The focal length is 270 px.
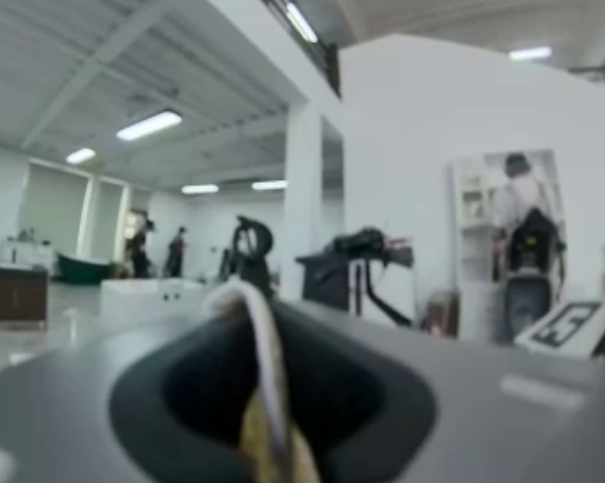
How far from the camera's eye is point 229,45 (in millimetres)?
1345

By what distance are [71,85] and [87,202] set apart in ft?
12.976

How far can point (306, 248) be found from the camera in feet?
7.132

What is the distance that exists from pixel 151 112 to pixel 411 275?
10.820 feet

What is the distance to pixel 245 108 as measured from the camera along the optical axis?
9.072 feet

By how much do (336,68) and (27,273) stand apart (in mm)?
4720

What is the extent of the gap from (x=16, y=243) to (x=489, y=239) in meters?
7.010

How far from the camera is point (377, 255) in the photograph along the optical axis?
5.077 feet

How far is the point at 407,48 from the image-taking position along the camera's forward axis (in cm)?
272.9

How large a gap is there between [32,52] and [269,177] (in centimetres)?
447.0

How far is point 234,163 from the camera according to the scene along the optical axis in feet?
16.334

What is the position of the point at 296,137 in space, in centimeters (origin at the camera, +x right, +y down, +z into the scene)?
(-3.9, -92.2, 224.5)

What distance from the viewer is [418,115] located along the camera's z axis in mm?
2688

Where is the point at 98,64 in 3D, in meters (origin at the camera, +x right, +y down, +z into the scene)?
(-1.625, -1.340, 1.412)

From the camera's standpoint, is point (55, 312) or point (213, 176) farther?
point (213, 176)

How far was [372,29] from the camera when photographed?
4990 millimetres

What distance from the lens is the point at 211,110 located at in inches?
109.00

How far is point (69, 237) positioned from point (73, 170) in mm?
1495

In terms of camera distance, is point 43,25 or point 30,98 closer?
point 43,25

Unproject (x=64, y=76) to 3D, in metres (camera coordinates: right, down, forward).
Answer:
(-2.472, -1.584, 1.728)

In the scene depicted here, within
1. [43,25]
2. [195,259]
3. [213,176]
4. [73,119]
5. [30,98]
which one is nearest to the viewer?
[43,25]

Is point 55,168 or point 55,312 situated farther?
point 55,168

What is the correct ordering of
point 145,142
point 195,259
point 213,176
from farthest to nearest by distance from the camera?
point 195,259
point 213,176
point 145,142
